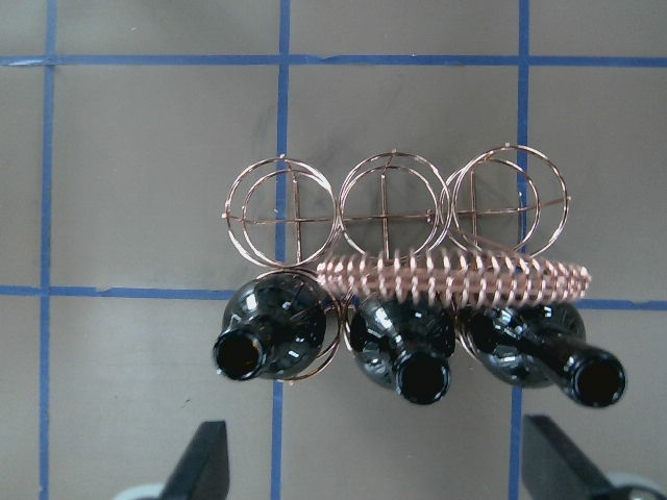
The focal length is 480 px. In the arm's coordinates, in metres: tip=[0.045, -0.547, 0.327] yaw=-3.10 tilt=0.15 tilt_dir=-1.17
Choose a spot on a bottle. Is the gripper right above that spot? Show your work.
Bottle: at (274, 320)
Spot straight below the gripper: (367, 349)
Gap right in the image ~ -0.052 m
Gap up in the image ~ 0.025 m
Image right, in the arm's axes = (cos(yaw), sin(yaw)) = (cos(-3.10), sin(-3.10)) = (-0.999, -0.042)
Image up, in the arm's axes = (-sin(yaw), cos(yaw)) = (0.042, -0.999)
Move = gap right * image right + gap up * image up = -0.052 * (-0.999, -0.042) + 0.025 * (0.042, -0.999) = (0.053, -0.023) m
Target = tip + move = (0.045, -0.547) + (0.053, -0.023) = (0.098, -0.570) m
Length of the move = sqrt(0.053**2 + (-0.023)**2) = 0.058 m
Lined up (within 0.02 m)? 0.058 >= 0.02, so no
